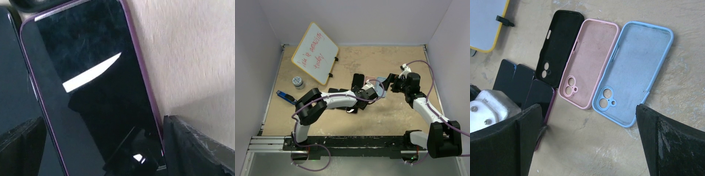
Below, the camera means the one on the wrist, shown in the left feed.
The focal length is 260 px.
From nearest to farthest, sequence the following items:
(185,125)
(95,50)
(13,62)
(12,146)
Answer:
(12,146)
(185,125)
(95,50)
(13,62)

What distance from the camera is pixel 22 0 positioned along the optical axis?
0.511ft

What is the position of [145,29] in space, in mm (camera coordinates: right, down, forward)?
(15, -32, 141)

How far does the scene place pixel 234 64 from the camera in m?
0.132

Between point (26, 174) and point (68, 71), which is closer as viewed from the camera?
point (26, 174)

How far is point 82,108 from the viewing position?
6.50 inches

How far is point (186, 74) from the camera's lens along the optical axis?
142mm

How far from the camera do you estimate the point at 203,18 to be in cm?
13.0

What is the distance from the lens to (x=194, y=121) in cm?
14.8

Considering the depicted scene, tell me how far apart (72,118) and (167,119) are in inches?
2.45

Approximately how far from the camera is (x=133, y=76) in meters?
0.147

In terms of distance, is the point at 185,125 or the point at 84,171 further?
the point at 84,171

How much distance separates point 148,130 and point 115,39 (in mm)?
56

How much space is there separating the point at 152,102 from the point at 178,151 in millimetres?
37

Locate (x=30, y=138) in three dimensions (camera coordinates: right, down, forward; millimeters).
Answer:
(-40, 23, 123)

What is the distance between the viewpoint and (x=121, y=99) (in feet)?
0.507

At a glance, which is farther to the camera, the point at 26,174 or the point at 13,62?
the point at 13,62

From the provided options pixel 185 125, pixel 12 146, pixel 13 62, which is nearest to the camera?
pixel 12 146

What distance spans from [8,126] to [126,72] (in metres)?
0.098

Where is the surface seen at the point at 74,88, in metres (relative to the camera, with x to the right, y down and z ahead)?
(-0.026, 0.000, 0.163)

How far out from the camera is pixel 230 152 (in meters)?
0.092

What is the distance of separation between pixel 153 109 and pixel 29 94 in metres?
0.082

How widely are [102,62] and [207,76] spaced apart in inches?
2.28
